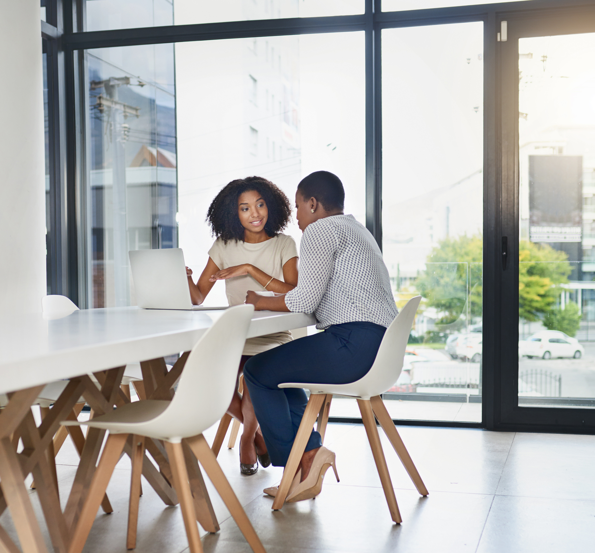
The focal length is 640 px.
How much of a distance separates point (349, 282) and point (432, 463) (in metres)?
1.14

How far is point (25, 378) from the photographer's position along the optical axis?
1.08 metres

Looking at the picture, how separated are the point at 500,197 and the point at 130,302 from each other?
94.5 inches

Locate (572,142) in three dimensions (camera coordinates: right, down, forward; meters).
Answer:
(1.56, -0.76, 3.63)

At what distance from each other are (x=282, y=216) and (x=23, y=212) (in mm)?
1592

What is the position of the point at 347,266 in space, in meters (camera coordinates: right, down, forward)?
(0.19, -0.04, 2.36)

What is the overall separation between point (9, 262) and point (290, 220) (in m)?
1.62

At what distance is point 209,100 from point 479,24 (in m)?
1.68

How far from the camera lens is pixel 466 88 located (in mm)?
3703

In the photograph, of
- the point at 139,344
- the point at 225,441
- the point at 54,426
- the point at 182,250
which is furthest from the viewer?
the point at 225,441

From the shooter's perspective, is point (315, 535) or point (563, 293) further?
point (563, 293)

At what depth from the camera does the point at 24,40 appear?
12.3ft

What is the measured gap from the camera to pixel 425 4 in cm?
375

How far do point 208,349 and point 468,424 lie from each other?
8.57 ft

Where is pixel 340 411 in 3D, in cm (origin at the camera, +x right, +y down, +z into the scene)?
(27, 83, 393)

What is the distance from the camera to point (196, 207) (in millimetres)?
4031

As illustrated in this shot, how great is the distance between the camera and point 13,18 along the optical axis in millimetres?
3643

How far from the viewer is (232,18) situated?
3.97 m

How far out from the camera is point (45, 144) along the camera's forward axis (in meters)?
4.14

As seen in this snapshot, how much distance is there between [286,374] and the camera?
2.33 metres

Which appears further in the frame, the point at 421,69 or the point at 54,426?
the point at 421,69

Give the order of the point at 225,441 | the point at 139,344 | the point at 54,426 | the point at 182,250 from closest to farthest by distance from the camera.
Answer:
the point at 139,344
the point at 54,426
the point at 182,250
the point at 225,441
